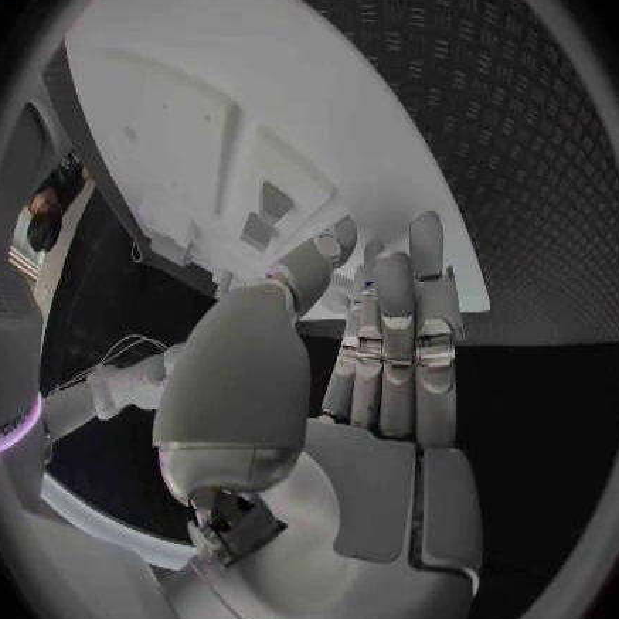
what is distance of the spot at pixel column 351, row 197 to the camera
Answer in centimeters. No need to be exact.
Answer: 11
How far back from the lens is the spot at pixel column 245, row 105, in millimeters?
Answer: 77
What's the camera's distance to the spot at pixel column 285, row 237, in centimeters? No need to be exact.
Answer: 16
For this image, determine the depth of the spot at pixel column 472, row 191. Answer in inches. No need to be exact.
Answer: 3
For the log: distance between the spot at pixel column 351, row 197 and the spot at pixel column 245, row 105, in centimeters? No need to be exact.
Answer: 8
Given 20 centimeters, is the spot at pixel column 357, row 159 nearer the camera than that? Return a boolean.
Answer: True
